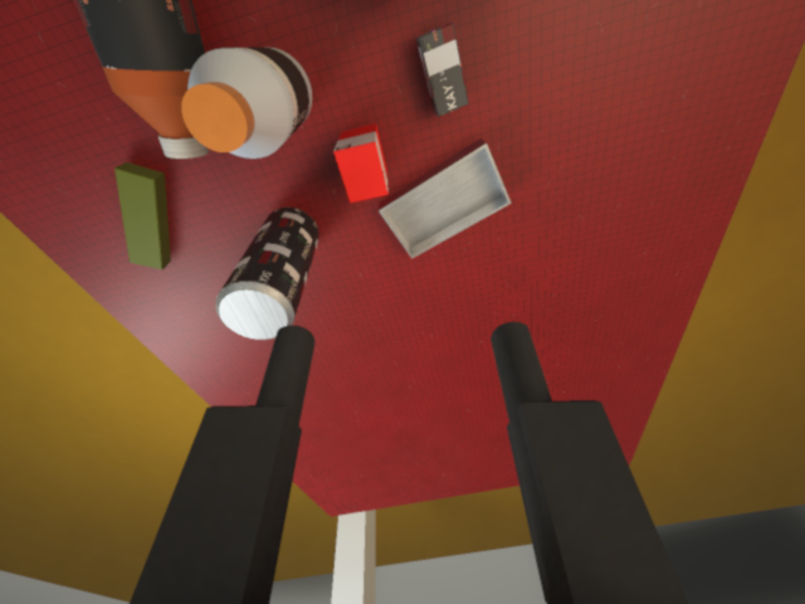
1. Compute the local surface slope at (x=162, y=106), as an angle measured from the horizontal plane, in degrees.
37
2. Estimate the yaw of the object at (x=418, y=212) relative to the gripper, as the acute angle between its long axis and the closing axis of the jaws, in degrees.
31
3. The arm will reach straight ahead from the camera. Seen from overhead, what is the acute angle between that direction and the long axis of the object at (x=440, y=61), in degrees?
15
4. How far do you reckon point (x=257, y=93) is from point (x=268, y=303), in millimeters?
123
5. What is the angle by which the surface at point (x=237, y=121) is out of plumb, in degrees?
90
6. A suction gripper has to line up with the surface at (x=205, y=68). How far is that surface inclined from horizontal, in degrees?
59
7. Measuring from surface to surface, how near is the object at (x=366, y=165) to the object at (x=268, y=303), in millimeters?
59
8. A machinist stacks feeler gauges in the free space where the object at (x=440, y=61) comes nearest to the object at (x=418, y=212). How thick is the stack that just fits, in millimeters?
34
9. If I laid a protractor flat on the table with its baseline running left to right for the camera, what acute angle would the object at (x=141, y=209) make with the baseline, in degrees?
70
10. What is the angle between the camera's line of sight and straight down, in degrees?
38
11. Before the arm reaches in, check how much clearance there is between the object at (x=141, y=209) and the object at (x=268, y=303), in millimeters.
89
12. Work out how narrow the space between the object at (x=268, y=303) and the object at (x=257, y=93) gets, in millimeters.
66
